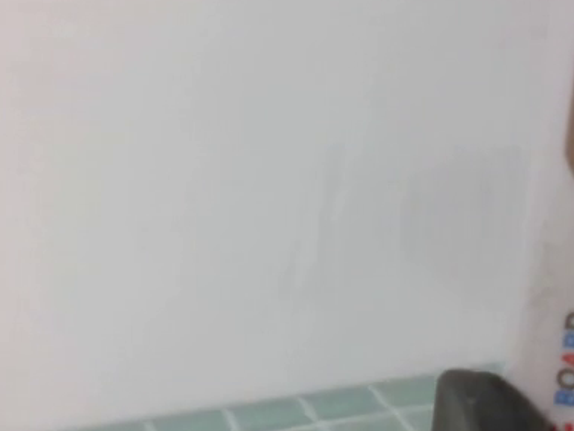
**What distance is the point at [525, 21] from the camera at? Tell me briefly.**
0.511 meters, roughly.

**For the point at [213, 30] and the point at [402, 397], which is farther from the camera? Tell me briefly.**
Looks like the point at [402, 397].

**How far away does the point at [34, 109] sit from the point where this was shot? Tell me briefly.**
I'd say 0.422 meters.

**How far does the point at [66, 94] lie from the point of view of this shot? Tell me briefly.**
0.425 meters from the camera.

